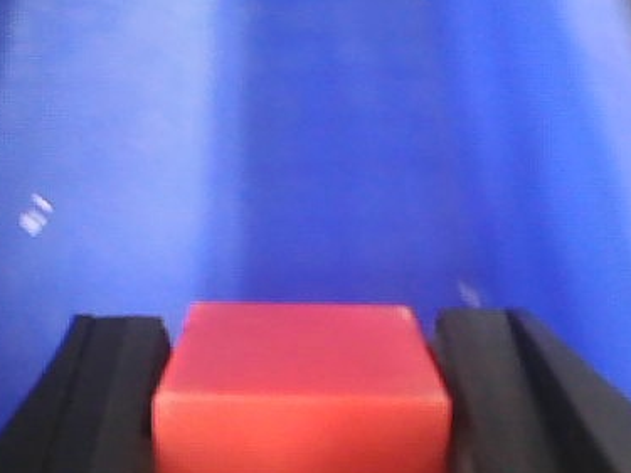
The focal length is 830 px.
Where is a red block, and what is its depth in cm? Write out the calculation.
Location: (302, 441)
Opposite edges: (153, 438), (450, 438)
Apparent span = 450 - 153 = 297 px
True span ≈ 3.3 cm
Distance = focal length · true span / apparent span = 830 · 3.3 / 297 = 9.2 cm
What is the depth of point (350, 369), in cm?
10.0
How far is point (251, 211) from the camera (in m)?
0.395
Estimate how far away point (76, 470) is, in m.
0.081
